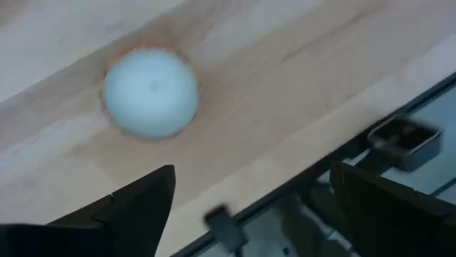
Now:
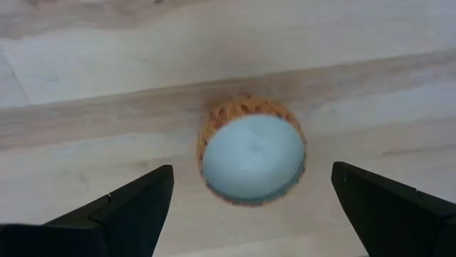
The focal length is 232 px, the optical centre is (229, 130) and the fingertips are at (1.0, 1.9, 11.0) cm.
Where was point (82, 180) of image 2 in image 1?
[34, 183]
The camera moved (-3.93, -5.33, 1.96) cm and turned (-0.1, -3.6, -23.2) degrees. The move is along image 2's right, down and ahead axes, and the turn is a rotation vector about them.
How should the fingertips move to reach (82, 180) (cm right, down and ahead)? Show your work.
In image 1: (34, 183)
Lens distortion: small
Without the rotation = (34, 183) rotated by (0.1, 3.6, 23.2) degrees = (53, 106)
Parallax in y = 106 - 180 = -74 px
Pixels from centre = 106 - 130 = -24 px
Depth = (focal length × move down - pixels from centre × move ahead) / parallax = (232 × (-5.33) - (-24) × 1.96) / (-74) = (-1236.56 - (-47.04)) / (-74) = -1189.52 / (-74) = 16.1 cm
Right of the camera ≈ -10.4 cm
Down from the camera ≈ 3.5 cm
From the fingertips = (right, down, depth) - fingertips = (-10.4, 3.5, 16.1) - (1.0, 1.9, 11.0) = (-11.4, 1.6, 5.1) cm
Between the fingers? no
